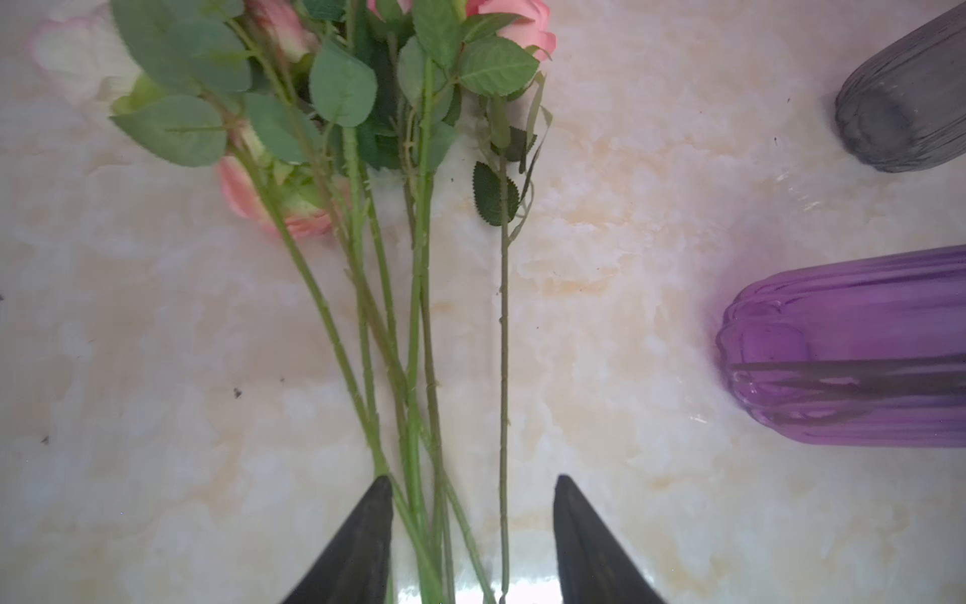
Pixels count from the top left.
is the pink bloom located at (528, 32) right of your jaws?
Answer:
Yep.
Please determine whether the vase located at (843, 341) is within 9 centimeters of the gripper's fingertips in straight-line distance.
Answer:
Nope.
As seen in the frame, should the vase be carried up or down to reach the pink bloom?
Answer:
up
Will the fingertips go beyond the pink bloom if the gripper is pushed forward 40 centimeters?
Answer:
Yep.
